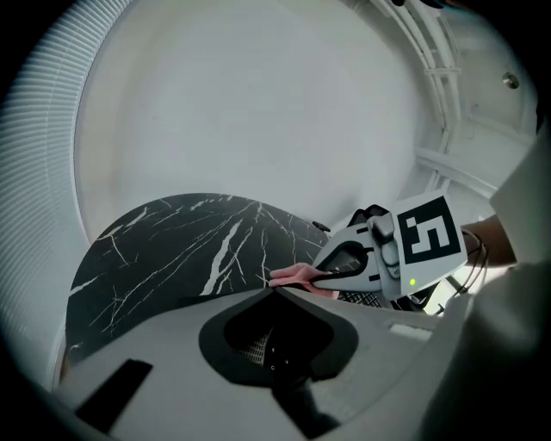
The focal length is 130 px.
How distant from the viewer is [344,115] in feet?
2.386

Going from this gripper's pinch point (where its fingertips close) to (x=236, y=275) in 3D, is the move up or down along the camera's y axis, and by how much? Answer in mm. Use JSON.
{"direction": "down", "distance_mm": 46}

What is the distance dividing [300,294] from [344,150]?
1120 millimetres

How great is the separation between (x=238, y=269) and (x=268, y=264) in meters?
0.072

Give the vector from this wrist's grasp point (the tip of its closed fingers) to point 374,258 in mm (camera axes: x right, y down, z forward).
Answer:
(116, -6, 27)

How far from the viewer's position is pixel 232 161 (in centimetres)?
72.7

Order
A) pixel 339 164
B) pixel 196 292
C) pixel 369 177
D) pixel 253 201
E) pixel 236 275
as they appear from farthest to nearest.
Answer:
1. pixel 369 177
2. pixel 339 164
3. pixel 253 201
4. pixel 236 275
5. pixel 196 292

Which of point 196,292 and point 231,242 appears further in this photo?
point 231,242

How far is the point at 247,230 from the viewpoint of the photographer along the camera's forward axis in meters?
0.373

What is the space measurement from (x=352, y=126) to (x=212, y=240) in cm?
118.0

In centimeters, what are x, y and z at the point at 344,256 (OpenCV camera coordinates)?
(10.9, 5.5, 18.6)

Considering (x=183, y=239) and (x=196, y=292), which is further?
(x=183, y=239)

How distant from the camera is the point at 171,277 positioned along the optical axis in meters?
0.160

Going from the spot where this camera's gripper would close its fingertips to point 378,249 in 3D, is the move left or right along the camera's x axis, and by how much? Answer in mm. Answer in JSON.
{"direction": "right", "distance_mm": 120}

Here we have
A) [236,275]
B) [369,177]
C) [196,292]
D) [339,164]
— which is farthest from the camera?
[369,177]

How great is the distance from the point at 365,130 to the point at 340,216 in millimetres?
816

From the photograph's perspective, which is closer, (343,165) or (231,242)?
(231,242)

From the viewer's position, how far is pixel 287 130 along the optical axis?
0.711m

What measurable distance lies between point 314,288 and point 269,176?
30.42 inches

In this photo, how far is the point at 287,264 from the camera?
31.0 centimetres

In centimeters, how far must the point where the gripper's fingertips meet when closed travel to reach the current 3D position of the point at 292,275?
10.0

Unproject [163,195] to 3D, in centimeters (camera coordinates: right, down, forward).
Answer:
(-74.0, -17.3, 69.5)

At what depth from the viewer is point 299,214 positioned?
1.054m

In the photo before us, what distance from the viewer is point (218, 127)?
60.7 cm

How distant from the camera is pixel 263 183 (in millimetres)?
850

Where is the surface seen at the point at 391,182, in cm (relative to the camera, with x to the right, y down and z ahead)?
(136.7, -46.0, 119.8)

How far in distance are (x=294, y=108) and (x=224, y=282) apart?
932mm
